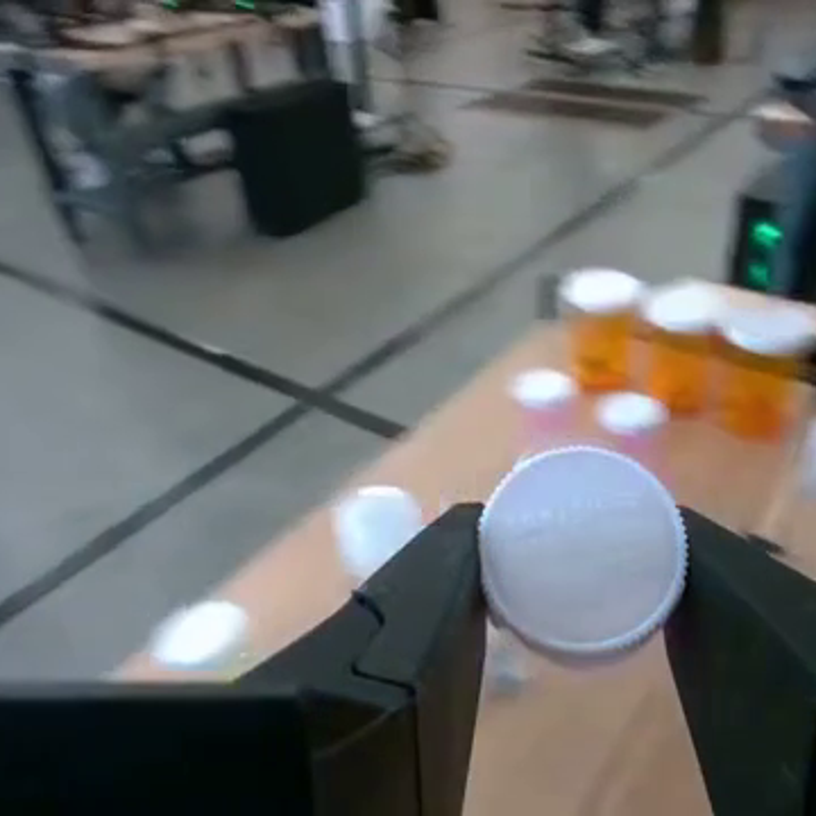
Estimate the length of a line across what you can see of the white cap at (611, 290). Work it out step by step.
True size ≈ 4.9 cm
Edge pixels: (561, 290), (642, 290)
Size in pixels = 642 − 561 = 81 px
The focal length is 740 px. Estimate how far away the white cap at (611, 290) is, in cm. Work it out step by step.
Depth = focal length × true size / size in pixels = 740 × 4.9 / 81 = 44.8 cm
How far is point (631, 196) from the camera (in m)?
3.622
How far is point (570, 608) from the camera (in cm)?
9.1
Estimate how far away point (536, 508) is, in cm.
9.6
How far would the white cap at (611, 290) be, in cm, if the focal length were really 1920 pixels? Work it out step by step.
Depth = focal length × true size / size in pixels = 1920 × 4.9 / 81 = 116.1 cm
